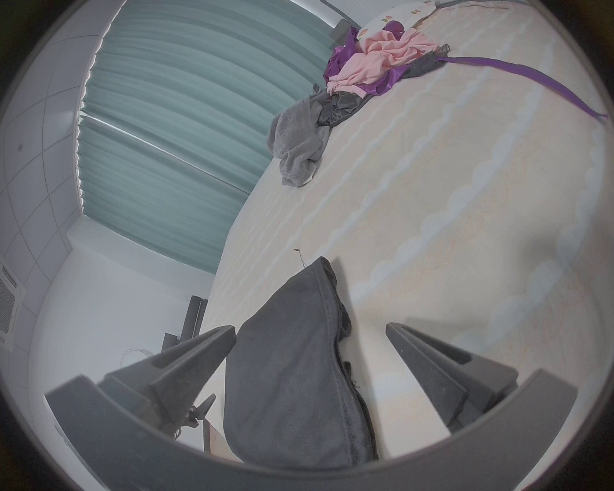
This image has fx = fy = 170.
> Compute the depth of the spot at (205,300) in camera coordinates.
About 2194 millimeters.
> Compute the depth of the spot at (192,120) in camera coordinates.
About 1030 millimeters.
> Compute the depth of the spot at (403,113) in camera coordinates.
About 166 millimeters.
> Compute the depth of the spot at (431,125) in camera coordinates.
About 125 millimeters.
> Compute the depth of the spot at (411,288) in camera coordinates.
About 101 millimeters.
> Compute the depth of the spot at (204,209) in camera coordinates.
About 1687 millimeters.
